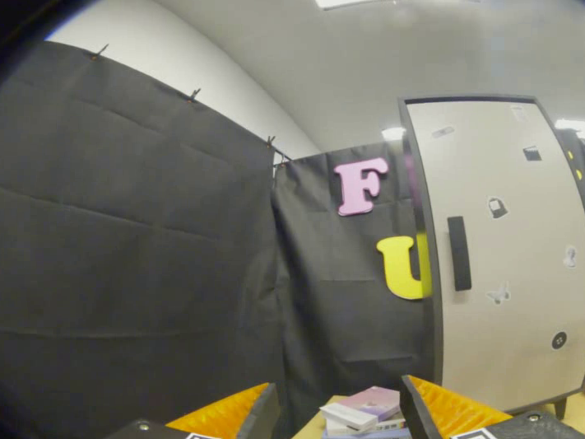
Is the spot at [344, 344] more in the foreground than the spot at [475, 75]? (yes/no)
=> yes
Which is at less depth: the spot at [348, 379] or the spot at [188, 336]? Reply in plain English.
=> That would be the spot at [188, 336].
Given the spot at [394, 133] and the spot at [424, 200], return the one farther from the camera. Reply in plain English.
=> The more distant is the spot at [394, 133].
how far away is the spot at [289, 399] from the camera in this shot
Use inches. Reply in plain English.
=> 39.1 inches.
